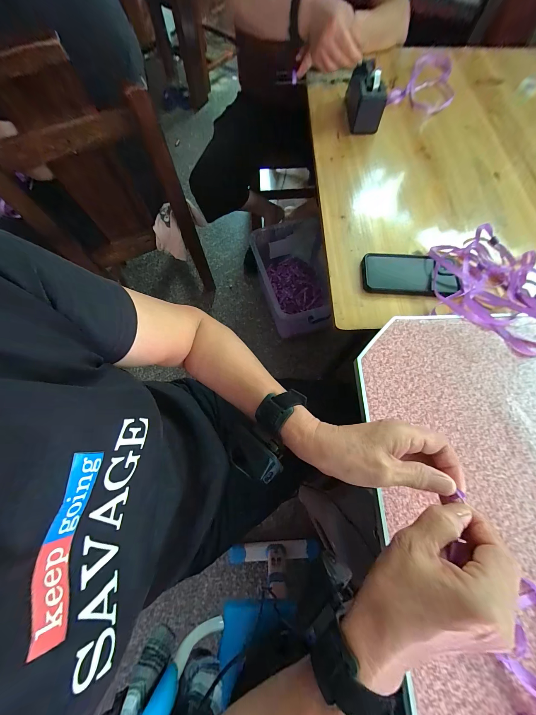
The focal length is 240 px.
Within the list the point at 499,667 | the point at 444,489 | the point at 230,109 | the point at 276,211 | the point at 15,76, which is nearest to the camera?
the point at 444,489

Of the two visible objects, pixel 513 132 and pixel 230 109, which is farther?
pixel 230 109

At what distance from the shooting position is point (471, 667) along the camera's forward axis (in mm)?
252

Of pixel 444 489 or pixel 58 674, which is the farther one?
pixel 444 489

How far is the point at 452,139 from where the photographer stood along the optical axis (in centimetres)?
56.9

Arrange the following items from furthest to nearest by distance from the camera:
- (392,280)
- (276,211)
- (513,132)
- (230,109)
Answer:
(276,211)
(230,109)
(513,132)
(392,280)

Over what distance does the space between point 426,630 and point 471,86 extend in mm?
978

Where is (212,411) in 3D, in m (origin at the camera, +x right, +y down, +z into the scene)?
(-0.112, 0.110, 0.494)

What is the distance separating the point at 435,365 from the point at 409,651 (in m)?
0.309

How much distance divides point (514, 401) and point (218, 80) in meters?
2.473

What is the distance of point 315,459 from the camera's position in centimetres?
23.8

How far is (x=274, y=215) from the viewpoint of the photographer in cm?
121.8

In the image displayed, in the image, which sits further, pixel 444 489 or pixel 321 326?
pixel 321 326

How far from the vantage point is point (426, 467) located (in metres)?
0.221

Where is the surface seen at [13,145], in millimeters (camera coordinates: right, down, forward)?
(-587, -490, 563)

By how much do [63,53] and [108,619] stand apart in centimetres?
88.3

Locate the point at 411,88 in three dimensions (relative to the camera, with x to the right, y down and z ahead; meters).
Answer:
(0.325, -0.611, 0.555)

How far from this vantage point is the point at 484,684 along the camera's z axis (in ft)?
0.814

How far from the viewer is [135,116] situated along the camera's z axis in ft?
2.061

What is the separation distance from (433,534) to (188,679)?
0.562m

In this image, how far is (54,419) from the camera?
0.521 feet

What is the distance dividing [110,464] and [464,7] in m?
2.002

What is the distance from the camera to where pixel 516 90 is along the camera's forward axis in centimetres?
56.8
